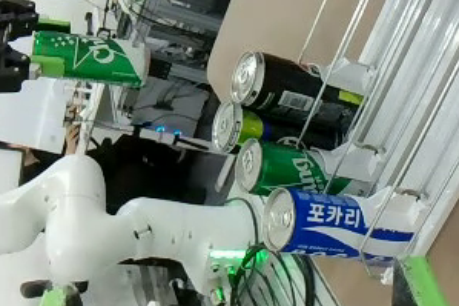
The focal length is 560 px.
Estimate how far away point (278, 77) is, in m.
0.536
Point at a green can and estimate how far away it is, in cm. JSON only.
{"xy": [65, 56], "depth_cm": 56.8}
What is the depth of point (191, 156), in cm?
353.2
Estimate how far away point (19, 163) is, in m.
1.287
